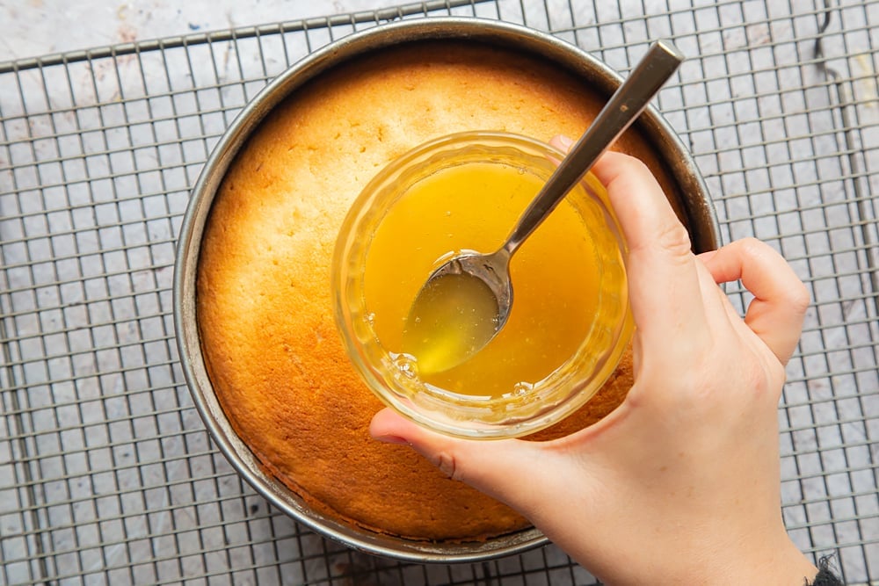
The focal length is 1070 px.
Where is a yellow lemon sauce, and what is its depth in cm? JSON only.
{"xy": [532, 271], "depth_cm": 35.0}
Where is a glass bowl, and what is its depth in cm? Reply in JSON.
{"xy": [543, 277], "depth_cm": 35.0}
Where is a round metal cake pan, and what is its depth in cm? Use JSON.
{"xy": [244, 131], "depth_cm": 38.0}
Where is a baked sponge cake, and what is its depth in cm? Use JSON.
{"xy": [295, 259], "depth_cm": 37.4}
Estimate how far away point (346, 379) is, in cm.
37.6
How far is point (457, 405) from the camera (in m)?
0.353
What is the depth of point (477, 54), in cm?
38.6
